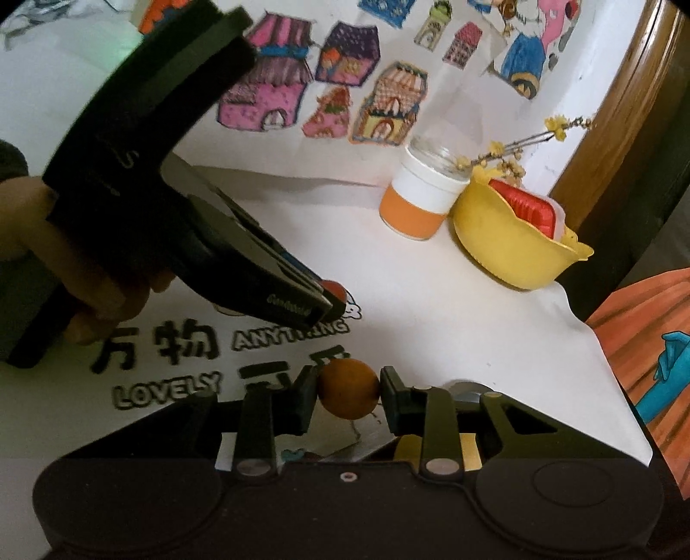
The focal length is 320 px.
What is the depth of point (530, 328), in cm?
33.6
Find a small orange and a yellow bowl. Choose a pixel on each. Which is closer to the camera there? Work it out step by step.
Small orange: pixel (348, 386), depth ≈ 13.2 cm
Yellow bowl: pixel (501, 241), depth ≈ 33.2 cm
Comparison: 13.2 < 33.2
Closer to the camera: small orange
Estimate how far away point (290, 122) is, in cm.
25.5
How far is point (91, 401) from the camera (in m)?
0.125
